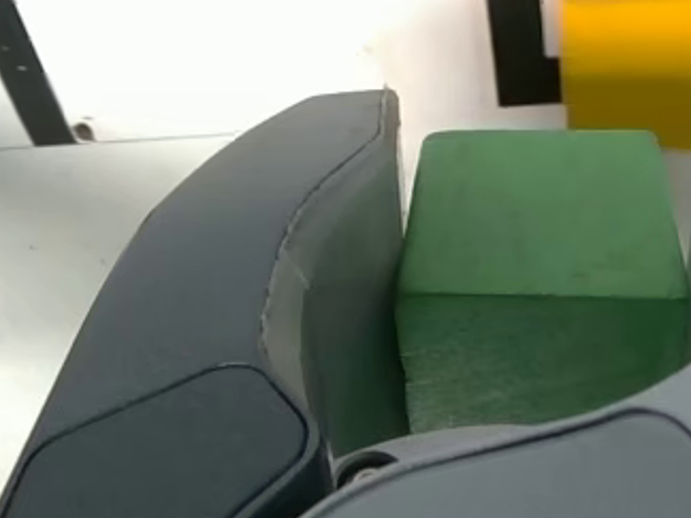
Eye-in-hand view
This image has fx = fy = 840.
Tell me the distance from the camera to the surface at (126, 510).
Depth: 2.7 inches.
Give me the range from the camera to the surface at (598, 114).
It's roughly 7.6 inches from the lens.
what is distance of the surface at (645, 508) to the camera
About 2.2 inches from the camera.
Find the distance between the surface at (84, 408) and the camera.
I'd say 3.0 inches.
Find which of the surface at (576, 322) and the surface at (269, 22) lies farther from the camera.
I think the surface at (269, 22).
